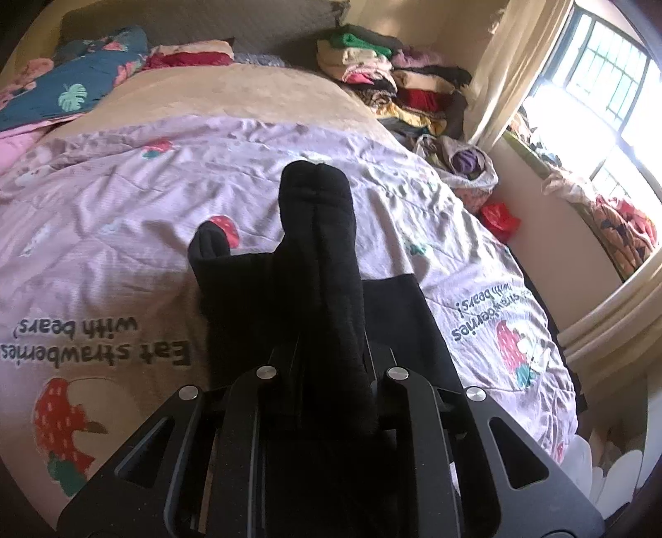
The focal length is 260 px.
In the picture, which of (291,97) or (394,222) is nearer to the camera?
(394,222)

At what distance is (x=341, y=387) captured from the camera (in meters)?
0.07

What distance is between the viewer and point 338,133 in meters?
0.52

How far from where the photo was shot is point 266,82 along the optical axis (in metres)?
0.84

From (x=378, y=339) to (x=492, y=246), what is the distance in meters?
0.41

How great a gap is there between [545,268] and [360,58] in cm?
165.0

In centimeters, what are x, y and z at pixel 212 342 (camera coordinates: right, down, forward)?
(-10.0, 6.6, 19.3)

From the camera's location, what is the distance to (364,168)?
483 millimetres

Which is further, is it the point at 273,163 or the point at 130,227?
the point at 273,163

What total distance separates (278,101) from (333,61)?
845 mm

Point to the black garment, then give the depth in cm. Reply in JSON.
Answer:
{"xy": [319, 257], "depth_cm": 9.7}

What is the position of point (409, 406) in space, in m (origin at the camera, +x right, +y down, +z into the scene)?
(0.022, 0.039, 0.060)

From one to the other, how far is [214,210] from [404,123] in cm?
147.1

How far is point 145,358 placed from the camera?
0.17m

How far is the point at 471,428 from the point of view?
50 mm

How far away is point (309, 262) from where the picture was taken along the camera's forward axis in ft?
0.32

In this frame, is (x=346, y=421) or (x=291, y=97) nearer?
(x=346, y=421)

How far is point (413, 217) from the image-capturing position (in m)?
0.45
